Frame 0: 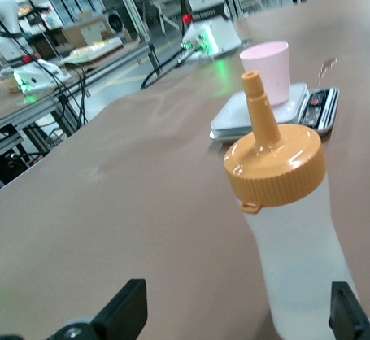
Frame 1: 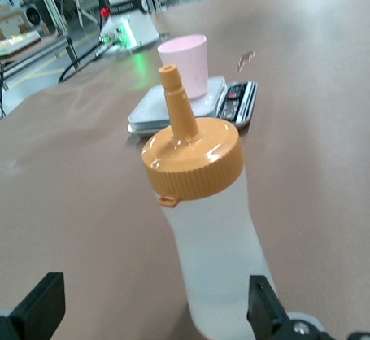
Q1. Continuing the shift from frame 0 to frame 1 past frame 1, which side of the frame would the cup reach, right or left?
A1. left

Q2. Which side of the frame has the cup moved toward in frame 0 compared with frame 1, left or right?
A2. right

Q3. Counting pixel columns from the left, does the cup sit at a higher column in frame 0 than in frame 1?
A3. yes

